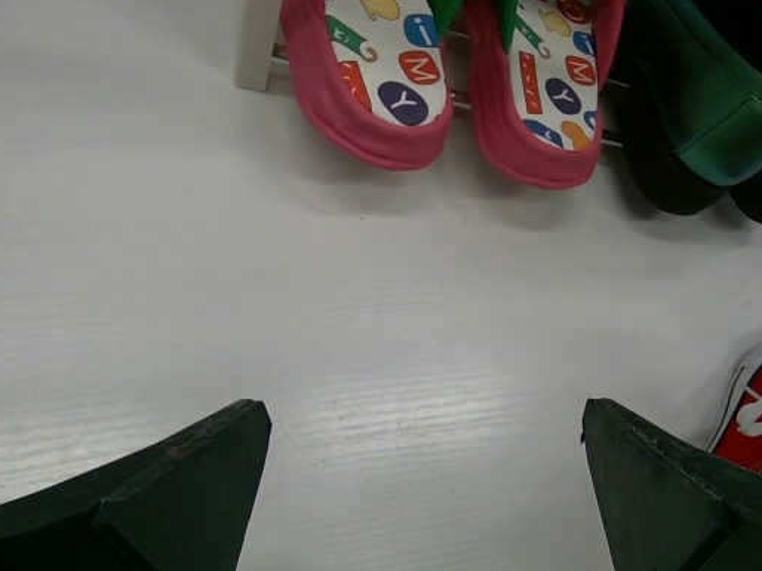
**Question:** What direction should the gripper shift laterally to get farther from the flip-flop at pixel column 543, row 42?
**Answer:** Left

**Question:** If the gripper travels 20 centimeters the way it's pointing, do its fingertips pass the point level with the flip-flop?
**Answer:** Nope

